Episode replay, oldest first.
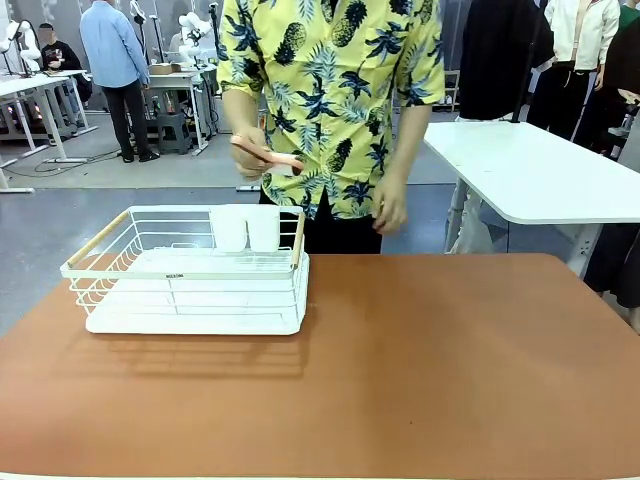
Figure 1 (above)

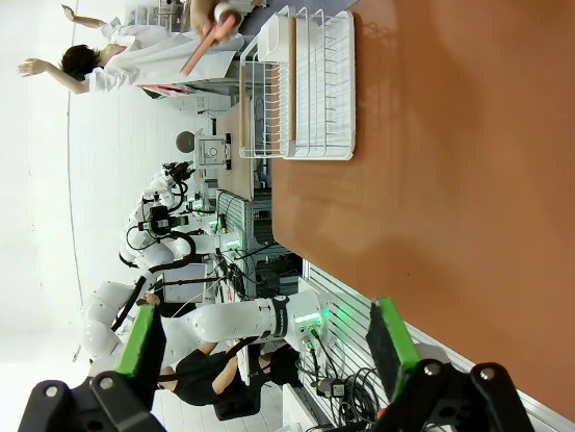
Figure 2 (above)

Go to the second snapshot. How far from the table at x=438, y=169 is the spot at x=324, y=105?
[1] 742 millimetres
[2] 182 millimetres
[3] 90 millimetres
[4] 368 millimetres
[4]
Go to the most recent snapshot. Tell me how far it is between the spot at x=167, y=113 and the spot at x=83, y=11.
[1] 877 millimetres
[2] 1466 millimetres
[2]
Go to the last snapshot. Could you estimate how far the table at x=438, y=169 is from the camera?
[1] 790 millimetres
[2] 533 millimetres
[2]
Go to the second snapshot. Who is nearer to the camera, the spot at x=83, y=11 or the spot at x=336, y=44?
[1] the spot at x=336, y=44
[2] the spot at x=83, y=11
[1]
